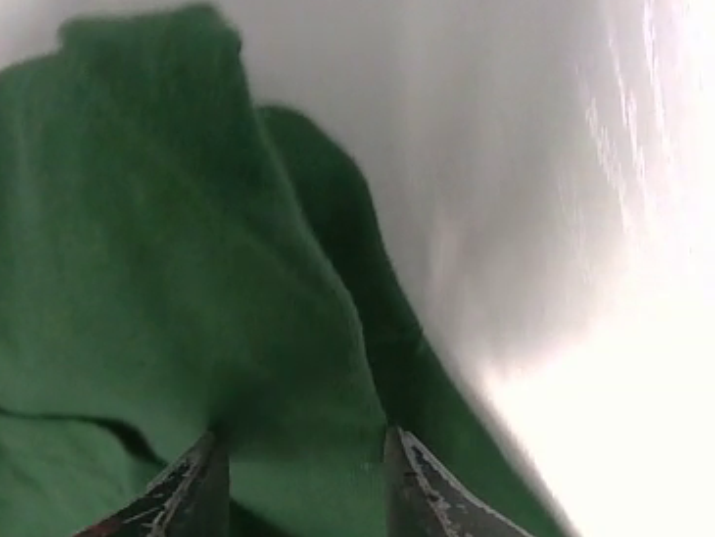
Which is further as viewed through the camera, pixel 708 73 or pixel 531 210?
pixel 531 210

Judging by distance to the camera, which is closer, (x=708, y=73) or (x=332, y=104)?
(x=708, y=73)

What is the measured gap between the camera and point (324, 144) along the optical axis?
0.462ft

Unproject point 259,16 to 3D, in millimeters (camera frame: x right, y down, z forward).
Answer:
(-17, -43, 134)

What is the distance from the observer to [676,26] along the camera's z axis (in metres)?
0.116

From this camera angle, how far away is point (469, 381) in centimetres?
16.5

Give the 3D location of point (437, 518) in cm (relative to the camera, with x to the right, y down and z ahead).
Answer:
(1.0, 3.2, 9.7)

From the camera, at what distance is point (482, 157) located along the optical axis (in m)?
0.136

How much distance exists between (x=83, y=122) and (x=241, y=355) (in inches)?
2.00

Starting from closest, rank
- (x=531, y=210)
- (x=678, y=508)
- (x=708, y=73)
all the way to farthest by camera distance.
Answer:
1. (x=708, y=73)
2. (x=531, y=210)
3. (x=678, y=508)

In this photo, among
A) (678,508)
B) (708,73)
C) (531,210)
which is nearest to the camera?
(708,73)

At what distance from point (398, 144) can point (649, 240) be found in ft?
0.153

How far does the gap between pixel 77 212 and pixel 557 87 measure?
0.085 meters

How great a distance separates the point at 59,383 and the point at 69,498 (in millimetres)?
53

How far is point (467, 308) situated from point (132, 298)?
0.215 feet

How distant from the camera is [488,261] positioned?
147 millimetres

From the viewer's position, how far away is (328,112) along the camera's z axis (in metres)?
0.140

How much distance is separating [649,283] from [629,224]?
0.042 ft

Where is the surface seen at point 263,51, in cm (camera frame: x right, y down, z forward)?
(-1.7, -3.8, 13.7)

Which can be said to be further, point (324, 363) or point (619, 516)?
point (619, 516)

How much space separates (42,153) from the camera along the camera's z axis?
0.436 feet

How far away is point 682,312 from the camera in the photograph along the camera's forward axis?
0.141 meters

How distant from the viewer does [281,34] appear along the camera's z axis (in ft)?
0.441
